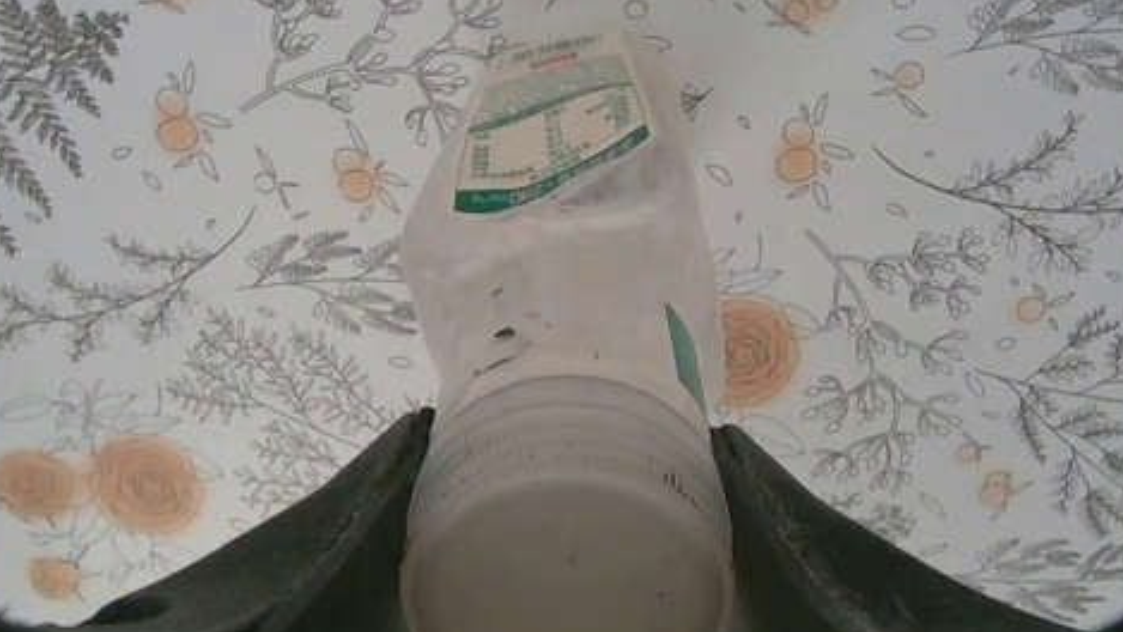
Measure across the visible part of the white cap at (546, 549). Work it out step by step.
Real size: about 3.8 cm
Edge pixels: (408, 549), (729, 549)
Size in pixels = 729 - 408 = 321 px
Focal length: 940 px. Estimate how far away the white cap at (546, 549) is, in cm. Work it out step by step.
Distance from the camera = focal length * real size / size in pixels = 940 * 3.8 / 321 = 11.1 cm
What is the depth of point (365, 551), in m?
0.095
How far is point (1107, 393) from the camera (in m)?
0.321
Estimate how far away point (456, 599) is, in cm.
11.3
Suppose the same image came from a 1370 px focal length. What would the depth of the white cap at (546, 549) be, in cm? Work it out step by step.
Distance from the camera = focal length * real size / size in pixels = 1370 * 3.8 / 321 = 16.2 cm
